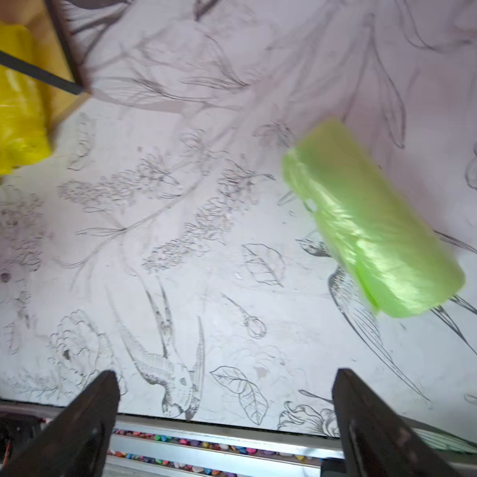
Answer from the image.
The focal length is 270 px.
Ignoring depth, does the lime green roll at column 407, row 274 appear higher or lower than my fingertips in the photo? Higher
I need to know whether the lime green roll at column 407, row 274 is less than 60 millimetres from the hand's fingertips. No
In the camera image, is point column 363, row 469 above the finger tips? No
